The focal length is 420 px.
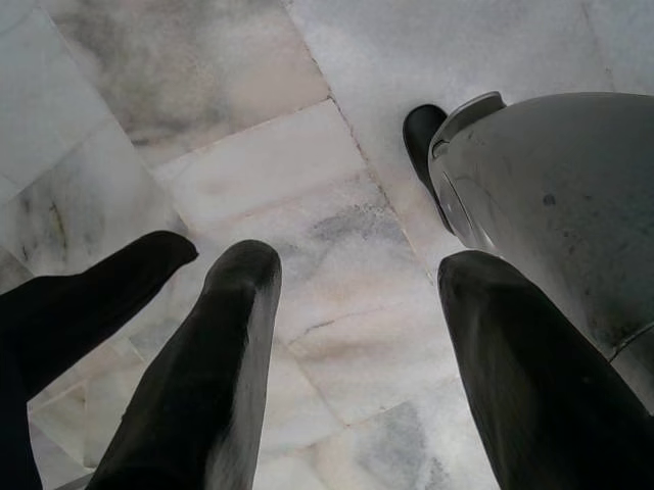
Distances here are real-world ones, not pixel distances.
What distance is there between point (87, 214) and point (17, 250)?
17.6cm

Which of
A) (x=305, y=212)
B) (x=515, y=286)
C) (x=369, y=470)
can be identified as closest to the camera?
(x=515, y=286)

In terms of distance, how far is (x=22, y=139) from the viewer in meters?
0.667

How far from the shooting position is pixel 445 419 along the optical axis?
0.724 meters

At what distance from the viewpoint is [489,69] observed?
0.543 metres

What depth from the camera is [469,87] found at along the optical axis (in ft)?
1.810

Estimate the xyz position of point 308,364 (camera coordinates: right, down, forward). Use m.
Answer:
(-0.040, 0.204, 0.714)

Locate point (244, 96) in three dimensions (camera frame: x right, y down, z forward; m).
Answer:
(-0.122, -0.210, 0.585)

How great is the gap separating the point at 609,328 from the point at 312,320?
60.8 cm

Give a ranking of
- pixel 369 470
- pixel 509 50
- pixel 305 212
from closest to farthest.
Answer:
1. pixel 509 50
2. pixel 305 212
3. pixel 369 470

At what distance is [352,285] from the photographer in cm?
66.0

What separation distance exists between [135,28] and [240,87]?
170mm

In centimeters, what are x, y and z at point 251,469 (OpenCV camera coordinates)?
(-1.5, 4.2, 7.8)

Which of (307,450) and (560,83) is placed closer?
(560,83)

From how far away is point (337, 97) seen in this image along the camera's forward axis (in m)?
0.572

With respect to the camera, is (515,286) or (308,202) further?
(308,202)

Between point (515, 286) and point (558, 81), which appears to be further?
point (558, 81)

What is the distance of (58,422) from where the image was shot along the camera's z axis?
865 millimetres

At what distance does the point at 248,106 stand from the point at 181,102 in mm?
102

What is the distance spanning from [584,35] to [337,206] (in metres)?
0.384

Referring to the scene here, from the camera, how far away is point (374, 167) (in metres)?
0.600

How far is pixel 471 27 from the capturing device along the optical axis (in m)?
0.526

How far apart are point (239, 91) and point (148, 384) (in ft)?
1.915
